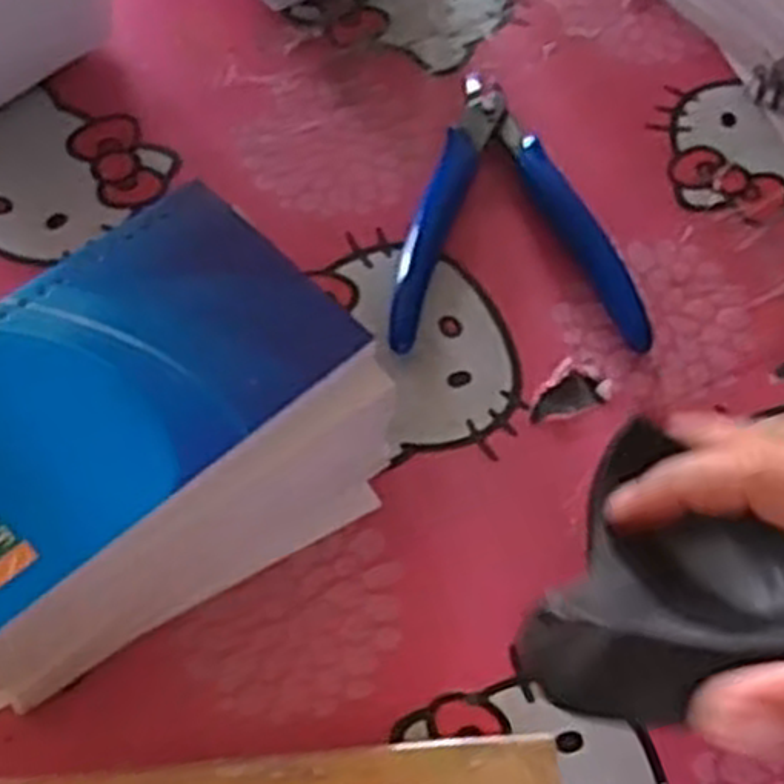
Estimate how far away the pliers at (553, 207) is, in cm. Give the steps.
Opposite edges: (467, 77), (645, 352)
Actual size across the line of sight ~ 11.7 cm
Size in pixels = sqrt((645 - 467)**2 + (352 - 77)**2) = 328 px
Focal length ~ 1130 px
Depth = focal length * actual size / size in pixels = 1130 * 11.7 / 328 = 40.3 cm
